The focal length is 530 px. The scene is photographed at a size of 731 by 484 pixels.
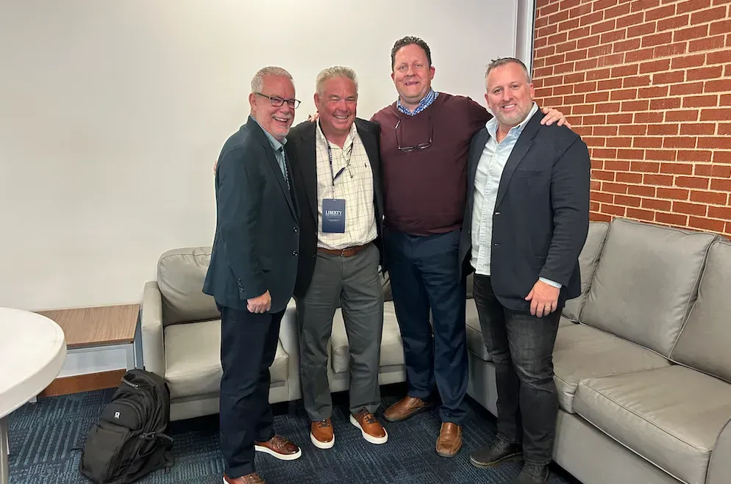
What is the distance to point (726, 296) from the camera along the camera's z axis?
2.15 metres

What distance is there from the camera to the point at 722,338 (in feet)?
6.97

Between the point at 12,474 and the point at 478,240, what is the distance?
2239mm

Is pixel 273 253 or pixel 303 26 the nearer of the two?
pixel 273 253

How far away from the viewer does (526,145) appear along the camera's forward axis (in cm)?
195

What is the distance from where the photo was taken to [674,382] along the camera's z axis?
6.88ft

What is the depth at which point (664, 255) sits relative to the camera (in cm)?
241

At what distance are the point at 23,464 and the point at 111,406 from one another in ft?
1.63

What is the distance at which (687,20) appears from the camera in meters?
2.54

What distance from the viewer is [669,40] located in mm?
2637

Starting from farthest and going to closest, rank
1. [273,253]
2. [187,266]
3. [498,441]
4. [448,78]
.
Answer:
1. [448,78]
2. [187,266]
3. [498,441]
4. [273,253]

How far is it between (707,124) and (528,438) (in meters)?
1.70

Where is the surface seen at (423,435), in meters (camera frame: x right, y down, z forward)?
(0.28, 0.95, 2.58)

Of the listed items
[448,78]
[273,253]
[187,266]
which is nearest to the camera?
[273,253]

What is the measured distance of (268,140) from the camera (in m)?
1.99

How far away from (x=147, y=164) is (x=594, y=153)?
104 inches

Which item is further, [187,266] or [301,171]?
[187,266]

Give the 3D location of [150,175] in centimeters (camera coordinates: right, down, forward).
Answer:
(-123, -38, 302)

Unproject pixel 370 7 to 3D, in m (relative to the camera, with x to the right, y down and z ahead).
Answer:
(0.03, -1.46, 3.28)

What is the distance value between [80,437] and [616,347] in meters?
2.61

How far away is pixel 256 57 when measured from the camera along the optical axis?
10.2ft

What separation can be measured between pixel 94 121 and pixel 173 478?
191 cm
